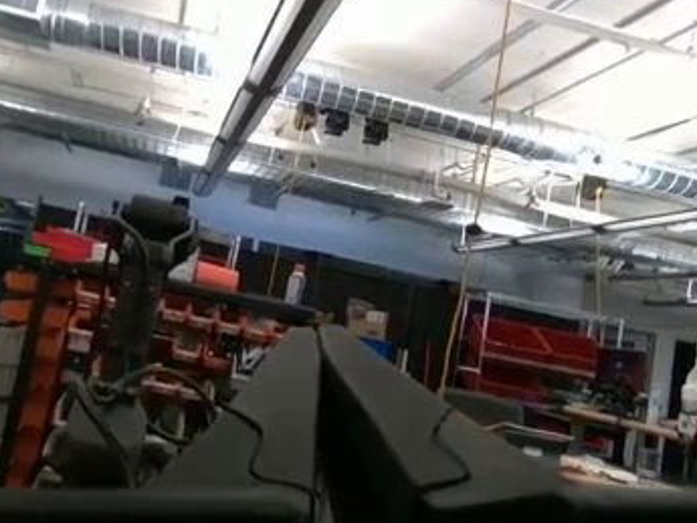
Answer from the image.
Need to know the nearer one: pixel (627,162) or pixel (526,295). Answer: pixel (627,162)
How far into the scene is pixel (186,29), counting from the camera? Answer: 3.59 m
How far is pixel (615,202) from where the picture was taken? Answer: 5.39 m
